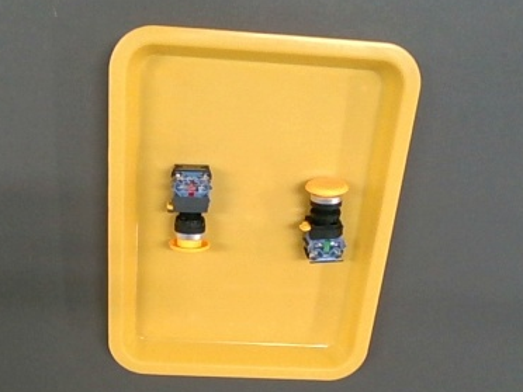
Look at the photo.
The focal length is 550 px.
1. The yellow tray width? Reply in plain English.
Side to side, the width of the yellow tray is about 10.3 inches.
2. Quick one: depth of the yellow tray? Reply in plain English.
The camera is separated from the yellow tray by 19.4 inches.
